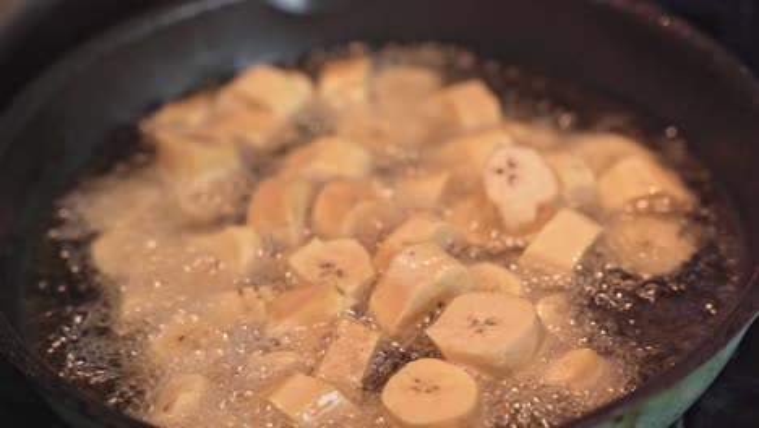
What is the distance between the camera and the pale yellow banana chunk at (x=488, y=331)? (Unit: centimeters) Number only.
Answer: 48.0
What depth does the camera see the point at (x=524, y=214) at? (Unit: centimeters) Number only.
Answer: 54.0
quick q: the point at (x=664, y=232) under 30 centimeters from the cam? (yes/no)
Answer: no
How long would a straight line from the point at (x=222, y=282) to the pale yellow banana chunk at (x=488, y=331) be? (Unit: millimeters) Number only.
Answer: 107
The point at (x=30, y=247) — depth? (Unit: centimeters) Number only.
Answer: 56.2
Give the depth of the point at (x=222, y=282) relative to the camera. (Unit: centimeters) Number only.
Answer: 53.4
